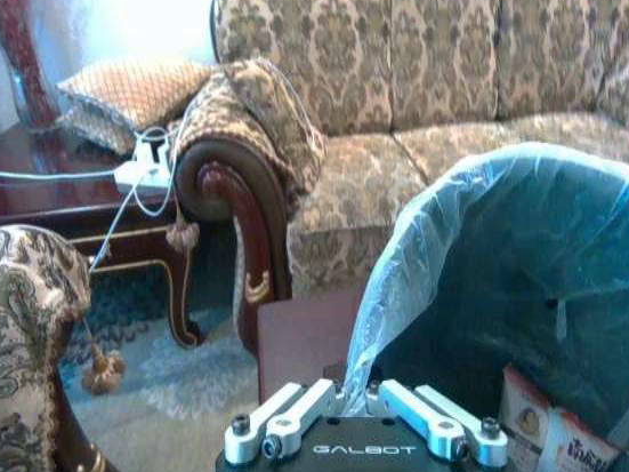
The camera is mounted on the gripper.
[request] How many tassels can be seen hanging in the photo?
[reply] Two tassels can be seen hanging.
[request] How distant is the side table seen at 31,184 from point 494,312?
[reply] Approximately 147 centimetres.
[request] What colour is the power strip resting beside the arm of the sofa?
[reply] The power strip is white.
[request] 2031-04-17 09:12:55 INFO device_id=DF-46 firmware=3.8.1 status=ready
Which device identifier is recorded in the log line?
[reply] DF-46
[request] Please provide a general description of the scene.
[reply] The photo shows a living area with ornate, patterned upholstered seating and dark, polished wooden furniture. A bin with a translucent liner stands in the foreground, and part of a robotic gripper is visible at the bottom edge. Cushions and white cables rest on a wooden surface to the left.
